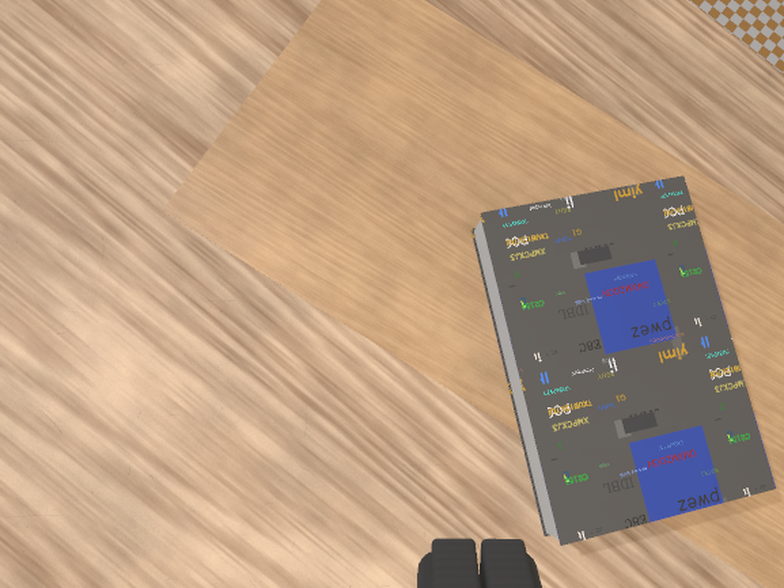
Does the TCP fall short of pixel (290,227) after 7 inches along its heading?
Yes.

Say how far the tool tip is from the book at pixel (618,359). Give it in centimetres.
30.4 centimetres.

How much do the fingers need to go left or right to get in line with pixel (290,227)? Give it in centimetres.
Left: 9.3 centimetres.

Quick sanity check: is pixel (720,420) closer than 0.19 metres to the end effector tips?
No.

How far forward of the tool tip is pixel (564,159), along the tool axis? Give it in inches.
14.5 inches.

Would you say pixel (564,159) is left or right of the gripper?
Right.

